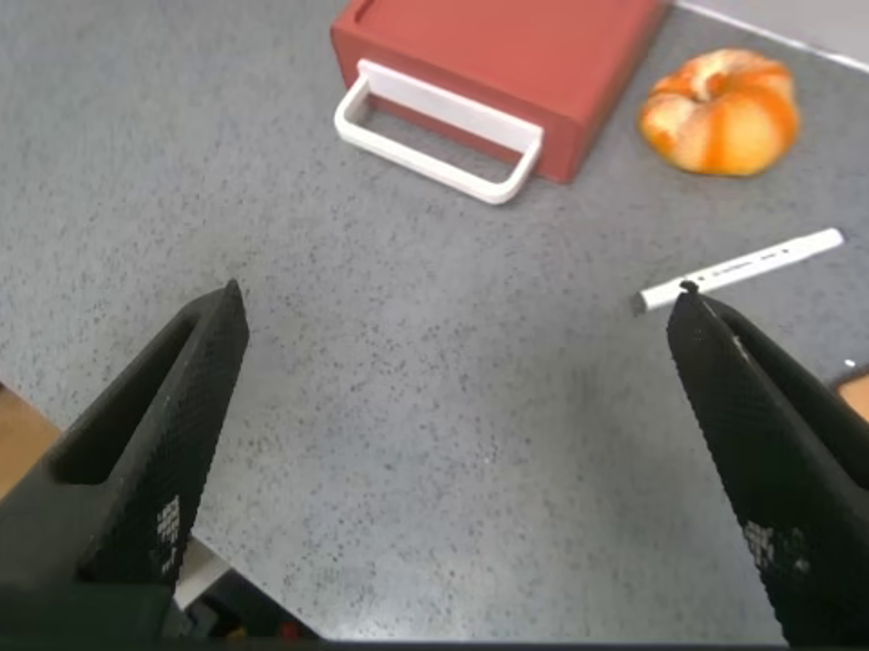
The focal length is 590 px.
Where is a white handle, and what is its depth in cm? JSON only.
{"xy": [382, 82], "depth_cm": 43.8}
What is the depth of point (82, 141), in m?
0.512
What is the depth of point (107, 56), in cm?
54.4
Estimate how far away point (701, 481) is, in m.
0.365
